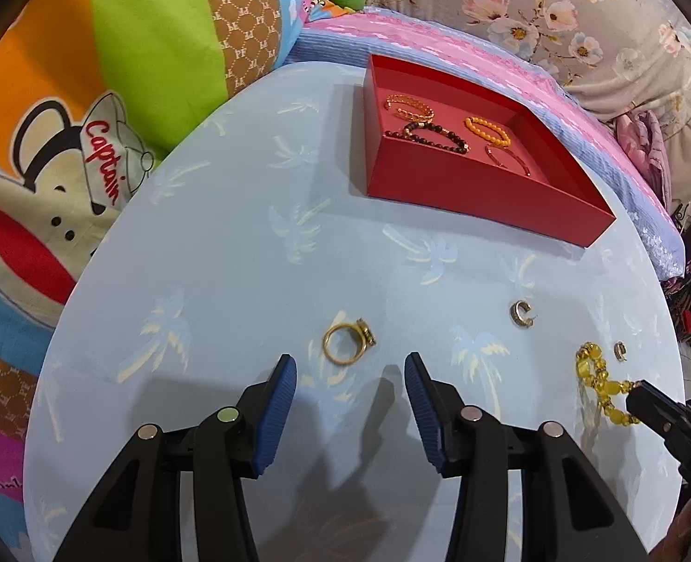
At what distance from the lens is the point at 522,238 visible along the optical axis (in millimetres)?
201

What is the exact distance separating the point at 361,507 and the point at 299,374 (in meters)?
0.07

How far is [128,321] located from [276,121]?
21.0 cm

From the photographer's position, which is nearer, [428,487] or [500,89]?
[428,487]

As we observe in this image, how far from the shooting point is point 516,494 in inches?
3.99

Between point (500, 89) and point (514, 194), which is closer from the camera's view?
point (514, 194)

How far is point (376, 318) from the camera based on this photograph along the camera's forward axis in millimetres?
147

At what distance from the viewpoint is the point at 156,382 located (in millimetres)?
109

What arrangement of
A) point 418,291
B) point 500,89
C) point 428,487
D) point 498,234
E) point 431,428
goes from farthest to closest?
point 500,89, point 498,234, point 418,291, point 428,487, point 431,428

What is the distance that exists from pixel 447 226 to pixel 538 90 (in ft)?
2.66

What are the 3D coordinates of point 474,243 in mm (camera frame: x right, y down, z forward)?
(92, -27, 187)

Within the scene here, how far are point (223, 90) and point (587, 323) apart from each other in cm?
42.2

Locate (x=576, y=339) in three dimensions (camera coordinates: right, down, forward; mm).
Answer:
(174, 44, 160)

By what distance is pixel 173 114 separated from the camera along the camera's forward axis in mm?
197

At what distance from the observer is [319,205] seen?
0.18 m

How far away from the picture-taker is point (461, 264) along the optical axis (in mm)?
175

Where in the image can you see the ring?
(347, 343)

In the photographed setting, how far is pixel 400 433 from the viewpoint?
118mm
